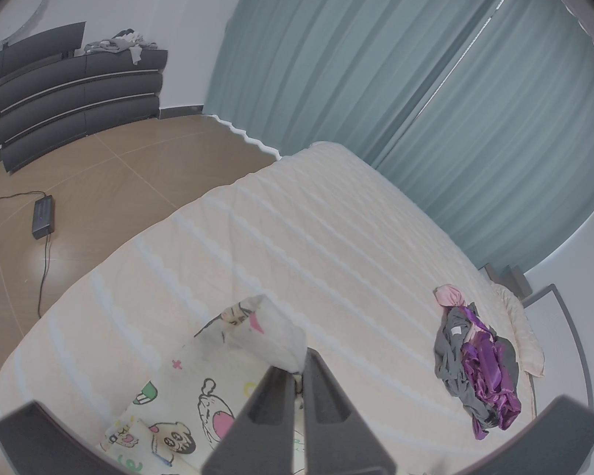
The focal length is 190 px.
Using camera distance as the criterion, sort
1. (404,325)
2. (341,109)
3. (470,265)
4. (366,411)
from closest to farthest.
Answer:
(366,411)
(404,325)
(470,265)
(341,109)

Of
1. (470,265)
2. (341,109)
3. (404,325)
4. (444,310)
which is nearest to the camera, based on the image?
(404,325)

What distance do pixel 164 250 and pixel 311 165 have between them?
0.526 meters

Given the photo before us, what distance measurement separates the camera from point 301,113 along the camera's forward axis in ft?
4.291

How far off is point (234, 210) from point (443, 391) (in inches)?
21.93

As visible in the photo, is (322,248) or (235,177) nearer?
(322,248)

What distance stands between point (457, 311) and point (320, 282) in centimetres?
42.7

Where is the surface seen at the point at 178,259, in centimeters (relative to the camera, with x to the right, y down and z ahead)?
(-15.8, 2.7, 22.9)

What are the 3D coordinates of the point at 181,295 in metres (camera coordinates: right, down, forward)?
(-0.139, 0.068, 0.201)

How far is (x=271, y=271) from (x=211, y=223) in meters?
0.124

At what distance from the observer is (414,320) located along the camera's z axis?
1.164 feet

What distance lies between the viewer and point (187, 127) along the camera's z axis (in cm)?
130.3

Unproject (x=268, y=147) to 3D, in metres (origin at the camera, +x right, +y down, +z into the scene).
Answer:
(-0.244, -0.776, 1.567)

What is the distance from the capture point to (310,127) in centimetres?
133.7

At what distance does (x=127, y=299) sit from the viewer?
165 millimetres

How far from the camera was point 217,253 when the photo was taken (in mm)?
262

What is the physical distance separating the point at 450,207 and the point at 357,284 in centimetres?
135.7

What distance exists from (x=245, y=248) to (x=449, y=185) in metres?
1.468

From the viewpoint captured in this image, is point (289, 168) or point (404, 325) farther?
point (289, 168)

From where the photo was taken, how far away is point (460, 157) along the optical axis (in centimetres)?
98.0

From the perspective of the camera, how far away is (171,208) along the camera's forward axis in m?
0.774

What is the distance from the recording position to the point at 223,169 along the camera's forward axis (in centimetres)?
113.0

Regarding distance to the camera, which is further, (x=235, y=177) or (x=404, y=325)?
(x=235, y=177)
